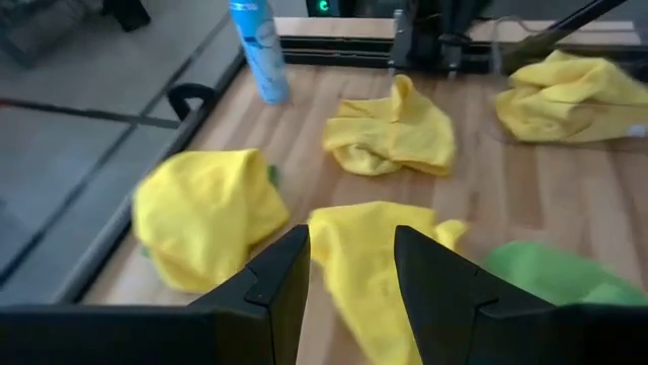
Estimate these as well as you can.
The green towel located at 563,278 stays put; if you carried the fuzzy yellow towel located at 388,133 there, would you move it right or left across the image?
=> right
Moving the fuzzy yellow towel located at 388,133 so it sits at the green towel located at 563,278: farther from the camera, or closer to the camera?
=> closer
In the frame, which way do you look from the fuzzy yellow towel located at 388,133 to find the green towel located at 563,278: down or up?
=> down
